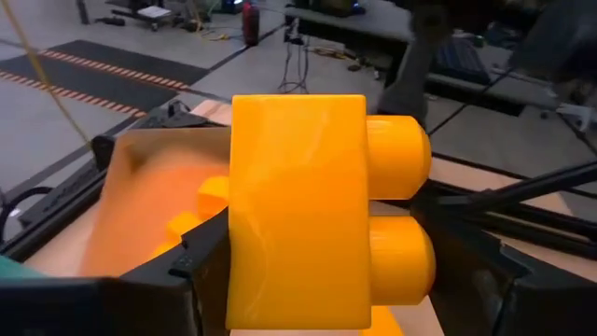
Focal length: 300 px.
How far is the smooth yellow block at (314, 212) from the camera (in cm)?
8.0
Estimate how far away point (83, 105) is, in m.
2.14
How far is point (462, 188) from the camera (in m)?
0.52
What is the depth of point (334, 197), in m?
0.08
